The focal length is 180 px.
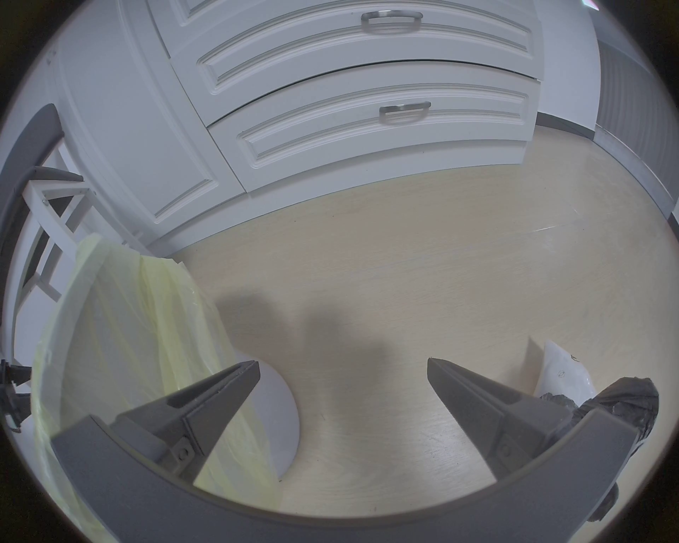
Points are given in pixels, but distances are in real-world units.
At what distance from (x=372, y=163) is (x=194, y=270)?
1.804 ft

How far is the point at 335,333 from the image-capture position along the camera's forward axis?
9.61 inches

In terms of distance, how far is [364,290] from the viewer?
271mm

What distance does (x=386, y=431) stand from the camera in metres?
0.159

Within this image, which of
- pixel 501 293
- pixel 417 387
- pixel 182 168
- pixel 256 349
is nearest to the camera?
pixel 417 387

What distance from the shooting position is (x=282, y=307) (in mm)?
291

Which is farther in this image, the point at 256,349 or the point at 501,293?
the point at 256,349

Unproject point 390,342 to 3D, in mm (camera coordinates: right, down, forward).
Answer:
(64, 89, 218)

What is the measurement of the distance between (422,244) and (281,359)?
28.6cm

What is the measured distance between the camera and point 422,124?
30.8 centimetres

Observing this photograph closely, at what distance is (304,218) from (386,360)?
344mm

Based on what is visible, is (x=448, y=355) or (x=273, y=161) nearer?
(x=448, y=355)

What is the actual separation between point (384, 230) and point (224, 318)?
1.135 ft

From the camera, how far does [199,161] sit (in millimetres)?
320

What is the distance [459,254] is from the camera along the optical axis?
0.260 meters

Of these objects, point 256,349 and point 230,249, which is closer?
point 256,349

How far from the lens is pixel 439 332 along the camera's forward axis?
20.8 centimetres

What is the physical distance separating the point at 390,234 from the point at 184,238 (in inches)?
25.58

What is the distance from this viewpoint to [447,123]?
0.984 ft

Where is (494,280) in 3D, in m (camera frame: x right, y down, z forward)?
(0.227, 0.013, 0.220)

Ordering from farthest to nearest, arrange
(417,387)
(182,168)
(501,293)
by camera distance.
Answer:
1. (182,168)
2. (501,293)
3. (417,387)

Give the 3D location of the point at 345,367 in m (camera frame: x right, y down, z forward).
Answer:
(0.008, 0.120, 0.215)

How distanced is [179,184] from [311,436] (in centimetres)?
59.6
